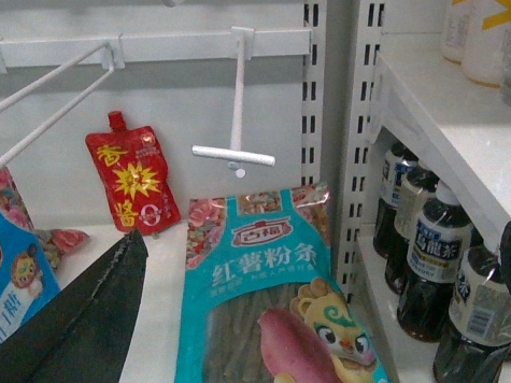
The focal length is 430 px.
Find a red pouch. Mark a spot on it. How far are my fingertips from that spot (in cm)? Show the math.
Where the fingertips would meet: at (319, 252), depth ≈ 10.0 cm
Red pouch: at (127, 156), depth ≈ 56.9 cm
Ahead = object depth - fingertip depth = 56.9 - 10.0 = 46.9 cm
Right of the fingertips ≈ -21.2 cm
Down from the fingertips ≈ -2.0 cm
Straight-line distance = √(ahead² + right² + down²) = √(46.9² + (-21.2)² + (-2.0)²) = 51.5 cm
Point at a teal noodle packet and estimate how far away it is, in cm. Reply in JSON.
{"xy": [270, 331], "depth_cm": 41.5}
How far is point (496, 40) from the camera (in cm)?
40.6
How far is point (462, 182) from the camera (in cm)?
31.6
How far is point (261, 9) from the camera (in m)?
0.503
